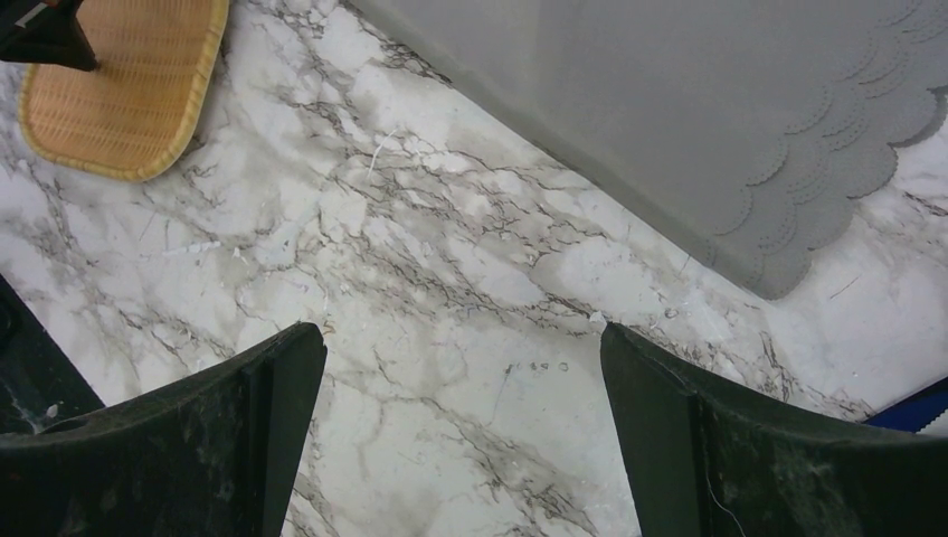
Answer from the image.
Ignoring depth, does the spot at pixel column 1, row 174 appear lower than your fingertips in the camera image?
No
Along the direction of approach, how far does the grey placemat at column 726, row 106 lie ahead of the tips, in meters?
Approximately 0.174 meters
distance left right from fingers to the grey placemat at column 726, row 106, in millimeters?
152 millimeters right
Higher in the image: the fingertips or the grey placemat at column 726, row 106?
The grey placemat at column 726, row 106
